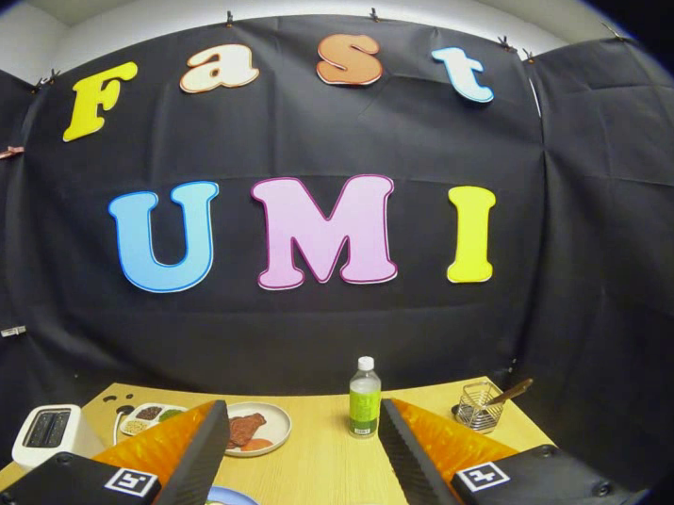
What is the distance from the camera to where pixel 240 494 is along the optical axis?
324mm

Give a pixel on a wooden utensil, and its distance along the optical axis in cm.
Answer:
(516,391), 48.8 cm

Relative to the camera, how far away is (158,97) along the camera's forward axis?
0.730 metres

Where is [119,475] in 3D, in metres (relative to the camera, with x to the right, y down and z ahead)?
(-0.063, 0.073, 0.049)

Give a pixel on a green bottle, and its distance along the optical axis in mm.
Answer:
[365, 399], 519 mm

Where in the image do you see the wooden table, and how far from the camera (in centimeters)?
[317, 479], 40.6 centimeters

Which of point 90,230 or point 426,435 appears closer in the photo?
point 426,435

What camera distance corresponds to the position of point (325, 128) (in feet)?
2.553

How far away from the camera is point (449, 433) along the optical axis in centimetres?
9.7

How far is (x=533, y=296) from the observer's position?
2.860 ft

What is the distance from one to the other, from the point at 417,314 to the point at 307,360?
0.335 metres

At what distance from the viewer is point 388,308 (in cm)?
80.8

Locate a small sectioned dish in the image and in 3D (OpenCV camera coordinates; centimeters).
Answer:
(147, 417), at (-45.0, 44.7, 53.5)

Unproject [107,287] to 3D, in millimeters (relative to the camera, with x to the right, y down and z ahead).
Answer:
(-678, 103, 732)

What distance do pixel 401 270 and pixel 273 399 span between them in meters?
0.524

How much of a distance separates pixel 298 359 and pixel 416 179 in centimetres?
64.7

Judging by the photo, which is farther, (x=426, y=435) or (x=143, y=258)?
(x=143, y=258)

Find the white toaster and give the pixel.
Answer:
[48,433]

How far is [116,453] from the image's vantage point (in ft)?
0.215

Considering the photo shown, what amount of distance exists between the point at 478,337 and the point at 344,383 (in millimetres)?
436

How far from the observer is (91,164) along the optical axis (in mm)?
713
